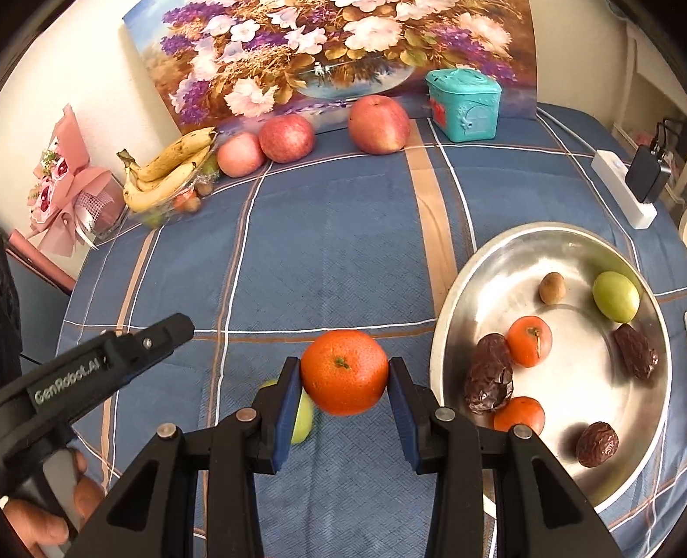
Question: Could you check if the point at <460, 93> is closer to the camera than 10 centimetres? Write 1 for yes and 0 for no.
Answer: 0

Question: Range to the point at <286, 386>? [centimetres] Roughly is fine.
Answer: The camera is 9 centimetres from the point at <286, 386>.

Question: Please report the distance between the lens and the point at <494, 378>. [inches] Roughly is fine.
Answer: Roughly 5 inches from the viewpoint.

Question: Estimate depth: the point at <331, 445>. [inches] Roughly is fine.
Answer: Its depth is about 7 inches.

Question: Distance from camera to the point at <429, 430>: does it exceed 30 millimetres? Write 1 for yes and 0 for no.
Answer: 1

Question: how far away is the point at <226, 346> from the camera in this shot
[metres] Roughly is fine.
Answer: That's 0.23 metres.

